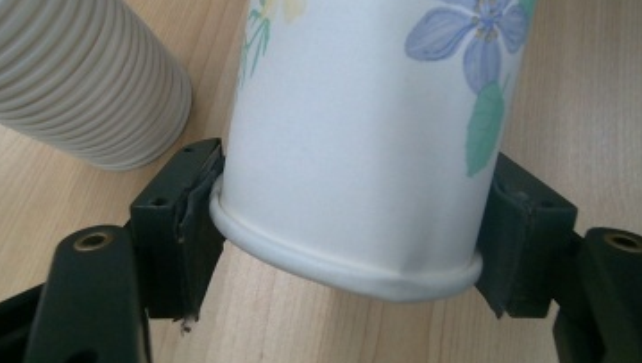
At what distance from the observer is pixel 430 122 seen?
0.202 ft

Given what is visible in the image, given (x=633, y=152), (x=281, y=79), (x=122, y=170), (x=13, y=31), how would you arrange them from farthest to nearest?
(x=122, y=170) → (x=633, y=152) → (x=13, y=31) → (x=281, y=79)

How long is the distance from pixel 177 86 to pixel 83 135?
50 millimetres

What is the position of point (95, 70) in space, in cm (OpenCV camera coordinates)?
(-8.6, -4.2, 14.4)

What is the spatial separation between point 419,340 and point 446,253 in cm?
10.0

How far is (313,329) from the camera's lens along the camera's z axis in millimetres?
162

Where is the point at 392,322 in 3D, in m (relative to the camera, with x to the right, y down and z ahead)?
(0.029, 0.057, 0.158)

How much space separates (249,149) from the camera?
0.228 feet

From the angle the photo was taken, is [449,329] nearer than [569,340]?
No

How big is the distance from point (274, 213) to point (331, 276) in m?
0.014

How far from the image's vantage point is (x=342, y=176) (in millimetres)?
63

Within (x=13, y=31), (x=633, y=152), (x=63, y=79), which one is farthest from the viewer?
(x=633, y=152)

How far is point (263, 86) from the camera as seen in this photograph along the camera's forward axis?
66 mm

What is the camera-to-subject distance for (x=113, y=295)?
0.188ft

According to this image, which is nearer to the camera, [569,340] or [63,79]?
[569,340]

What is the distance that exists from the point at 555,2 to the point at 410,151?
0.176m

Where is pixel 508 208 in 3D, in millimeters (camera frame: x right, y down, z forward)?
(36, 5, 76)

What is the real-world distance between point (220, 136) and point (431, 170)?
150 millimetres

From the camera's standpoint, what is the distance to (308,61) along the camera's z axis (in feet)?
0.202

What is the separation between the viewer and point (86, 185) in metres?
0.201

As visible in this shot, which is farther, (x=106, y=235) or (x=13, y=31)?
(x=13, y=31)

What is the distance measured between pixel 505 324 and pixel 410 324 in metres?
0.036

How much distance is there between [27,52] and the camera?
12.1 centimetres
